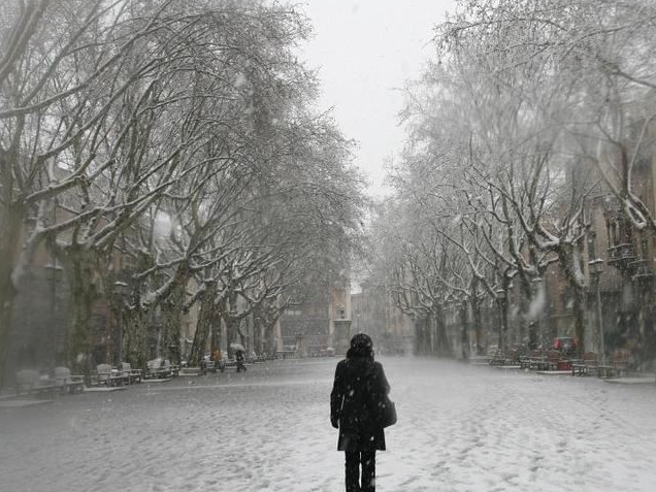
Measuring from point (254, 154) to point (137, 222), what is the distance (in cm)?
748

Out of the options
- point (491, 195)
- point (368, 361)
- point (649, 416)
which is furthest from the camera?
point (491, 195)

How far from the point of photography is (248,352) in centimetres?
6396

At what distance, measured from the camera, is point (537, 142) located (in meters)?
25.8

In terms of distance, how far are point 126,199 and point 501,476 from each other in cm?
1973

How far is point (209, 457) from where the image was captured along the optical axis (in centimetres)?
1019

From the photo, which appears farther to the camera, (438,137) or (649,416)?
(438,137)

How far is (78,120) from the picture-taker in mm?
23232

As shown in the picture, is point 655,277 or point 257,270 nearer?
point 655,277

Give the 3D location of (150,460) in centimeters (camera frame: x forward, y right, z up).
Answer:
(1011, -229, -277)

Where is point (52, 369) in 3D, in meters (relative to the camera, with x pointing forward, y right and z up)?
(25.48, -8.91, -4.00)

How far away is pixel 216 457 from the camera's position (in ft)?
33.4

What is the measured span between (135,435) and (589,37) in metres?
11.1

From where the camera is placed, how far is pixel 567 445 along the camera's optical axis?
10.3 meters

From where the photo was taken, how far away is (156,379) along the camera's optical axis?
1400 inches

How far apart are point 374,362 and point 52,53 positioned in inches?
795

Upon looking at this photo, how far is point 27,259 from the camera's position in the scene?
73.5ft

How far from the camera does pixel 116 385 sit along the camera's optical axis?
29.0 meters

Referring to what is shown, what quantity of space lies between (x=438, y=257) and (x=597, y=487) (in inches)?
1917

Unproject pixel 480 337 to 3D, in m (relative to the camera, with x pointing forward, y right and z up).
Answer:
(52.81, 10.45, -6.30)

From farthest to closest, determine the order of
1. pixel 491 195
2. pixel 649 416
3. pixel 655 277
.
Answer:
pixel 655 277, pixel 491 195, pixel 649 416

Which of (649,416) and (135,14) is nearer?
(649,416)

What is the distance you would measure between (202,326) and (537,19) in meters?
32.1
